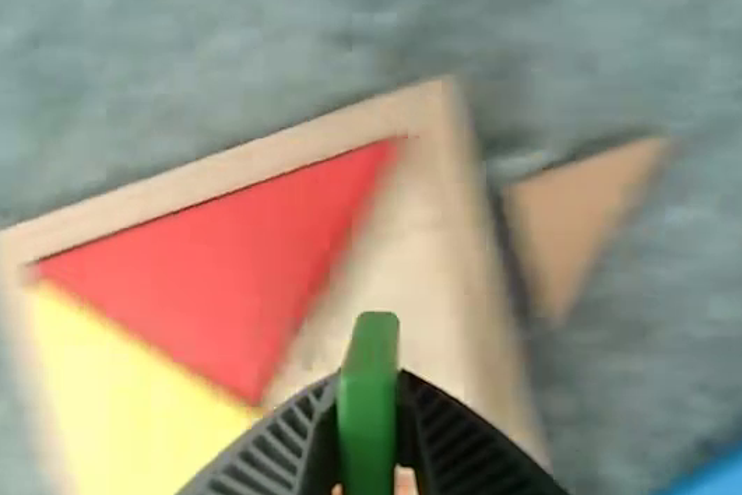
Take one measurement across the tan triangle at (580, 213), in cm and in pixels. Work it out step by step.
Real span ≈ 2.2 cm
Edge pixels: (526, 179), (611, 233)
Apparent span = sqrt((611 - 526)^2 + (233 - 179)^2) = 101 px
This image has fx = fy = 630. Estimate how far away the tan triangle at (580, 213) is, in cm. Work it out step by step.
Distance = focal length * real span / apparent span = 630 * 2.2 / 101 = 13.7 cm
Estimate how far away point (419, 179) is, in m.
0.148
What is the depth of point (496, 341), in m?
0.145
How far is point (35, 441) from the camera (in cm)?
17.3
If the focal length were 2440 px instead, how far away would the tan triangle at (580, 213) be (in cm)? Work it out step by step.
Distance = focal length * real span / apparent span = 2440 * 2.2 / 101 = 53.1 cm
